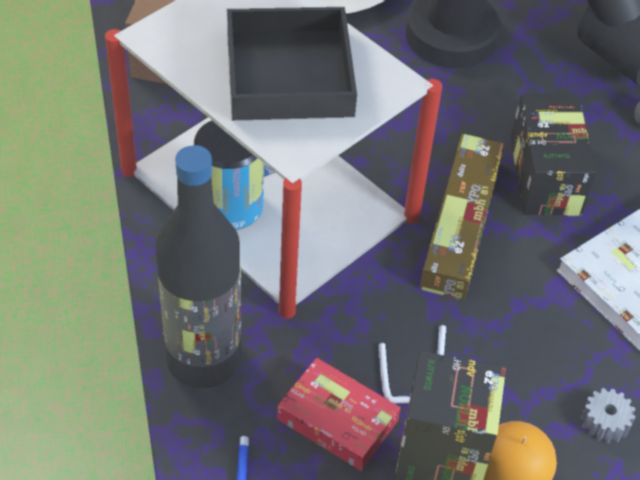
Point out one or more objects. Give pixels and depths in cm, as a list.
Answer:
- gear (608, 415): 121.0 cm
- box (552, 154): 135.3 cm

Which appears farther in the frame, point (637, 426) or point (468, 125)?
point (468, 125)

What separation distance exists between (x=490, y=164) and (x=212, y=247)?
0.432 m

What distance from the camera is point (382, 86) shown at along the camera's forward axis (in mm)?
1218

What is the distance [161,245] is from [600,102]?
0.661 metres

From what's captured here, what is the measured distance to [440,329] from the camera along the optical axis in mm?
1285

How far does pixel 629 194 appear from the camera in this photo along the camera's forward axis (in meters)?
1.420

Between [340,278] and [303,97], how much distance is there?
9.58 inches

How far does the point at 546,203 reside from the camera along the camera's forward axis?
54.27 inches

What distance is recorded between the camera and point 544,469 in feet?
3.719

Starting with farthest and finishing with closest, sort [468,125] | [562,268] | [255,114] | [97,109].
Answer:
1. [97,109]
2. [468,125]
3. [562,268]
4. [255,114]

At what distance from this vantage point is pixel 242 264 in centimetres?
132.6

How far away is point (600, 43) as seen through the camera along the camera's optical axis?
1.470 metres

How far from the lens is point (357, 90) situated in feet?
3.979

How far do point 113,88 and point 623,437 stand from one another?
2.071 ft

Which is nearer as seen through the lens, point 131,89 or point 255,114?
point 255,114

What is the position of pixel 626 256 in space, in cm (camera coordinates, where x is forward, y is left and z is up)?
(133.6, -33.2, -1.8)

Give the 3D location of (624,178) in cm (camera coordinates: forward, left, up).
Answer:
(143.5, -35.4, 7.2)
